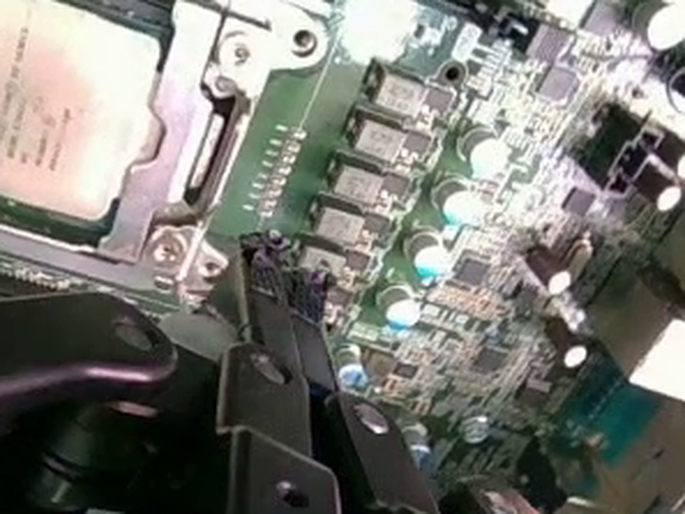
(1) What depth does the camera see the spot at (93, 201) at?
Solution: I'd say 19.4 centimeters.
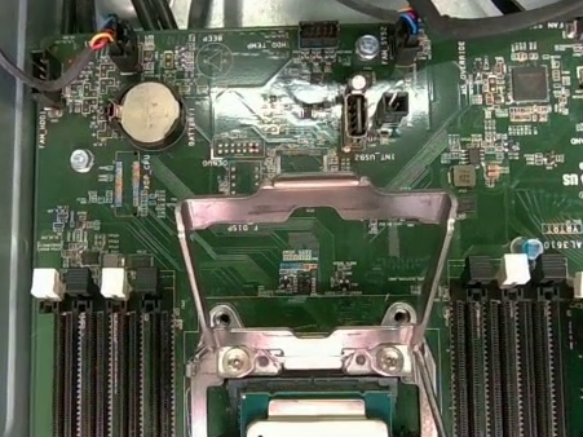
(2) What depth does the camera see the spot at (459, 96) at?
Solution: I'd say 16.8 centimeters.
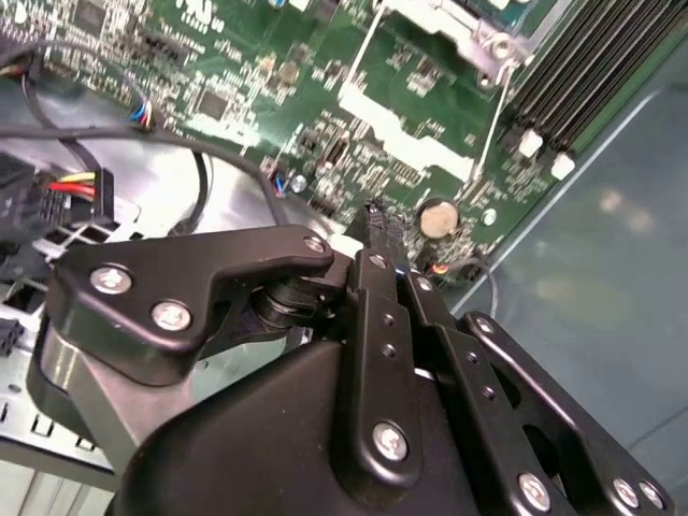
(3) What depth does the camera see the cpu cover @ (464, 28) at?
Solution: I'd say 17.4 centimeters.
